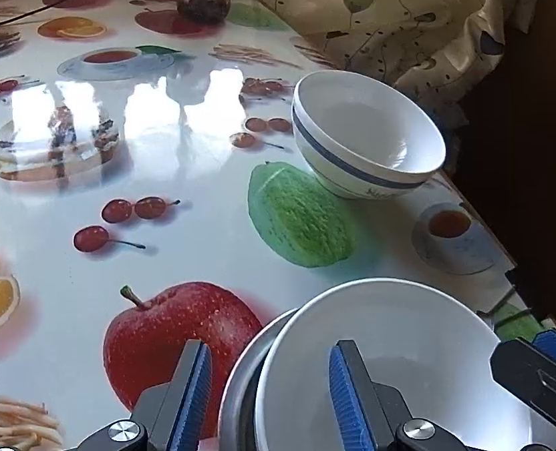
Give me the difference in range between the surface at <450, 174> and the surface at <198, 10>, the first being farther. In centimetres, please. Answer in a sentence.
Behind the surface at <198, 10>, at a greater camera distance, sits the surface at <450, 174>, by 32.8 cm.

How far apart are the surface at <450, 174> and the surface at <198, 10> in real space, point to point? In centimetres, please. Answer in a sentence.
The vector from the surface at <450, 174> to the surface at <198, 10> has a length of 56.4 cm.

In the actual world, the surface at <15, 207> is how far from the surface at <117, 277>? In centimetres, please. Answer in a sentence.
distance from the surface at <15, 207> to the surface at <117, 277> is roughly 8.6 cm

